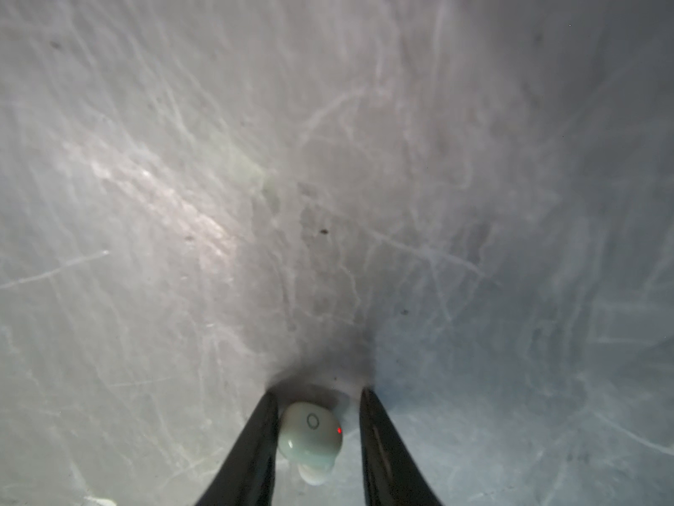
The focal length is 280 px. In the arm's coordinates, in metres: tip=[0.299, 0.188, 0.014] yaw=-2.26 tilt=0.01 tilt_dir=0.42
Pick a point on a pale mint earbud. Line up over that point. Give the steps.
Pale mint earbud: at (311, 431)
Spot straight below the gripper: (316, 406)
Error right in the image ≈ -0.001 m
Error up in the image ≈ 0.002 m
Image right, in the arm's axes = (cos(yaw), sin(yaw)) = (cos(-2.26), sin(-2.26)) = (-0.636, -0.772)
Image up, in the arm's axes = (-sin(yaw), cos(yaw)) = (0.772, -0.636)
Move = error right × image right + error up × image up = -0.001 × (-0.636, -0.772) + 0.002 × (0.772, -0.636) = (0.002, -0.001) m
Target = tip + move = (0.299, 0.188) + (0.002, -0.001) = (0.301, 0.187) m
Distance to move = √(0.002² + (-0.001)²) = 0.002 m
Lined up before the move (within 0.02 m)? 0.002 < 0.02, so yes
